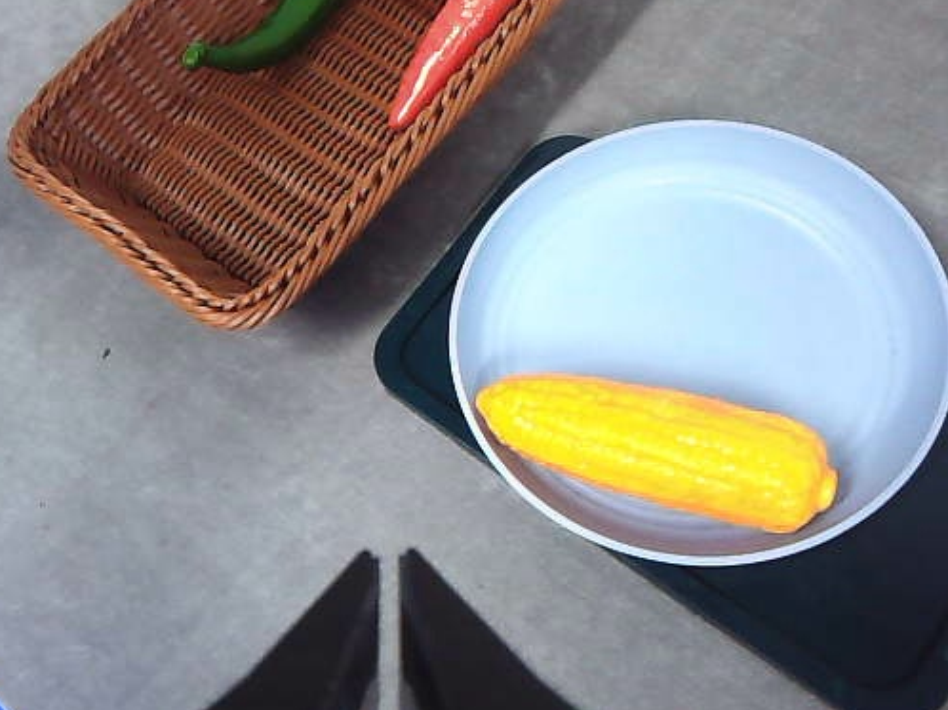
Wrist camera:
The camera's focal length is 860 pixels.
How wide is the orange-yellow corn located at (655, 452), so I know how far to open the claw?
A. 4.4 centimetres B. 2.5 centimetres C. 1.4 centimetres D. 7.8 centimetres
A
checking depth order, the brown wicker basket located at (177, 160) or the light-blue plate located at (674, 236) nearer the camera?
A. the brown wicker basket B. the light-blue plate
B
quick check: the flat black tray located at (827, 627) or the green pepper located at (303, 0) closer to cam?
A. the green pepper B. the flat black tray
B
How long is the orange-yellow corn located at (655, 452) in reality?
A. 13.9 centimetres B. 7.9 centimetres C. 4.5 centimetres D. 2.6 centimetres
A
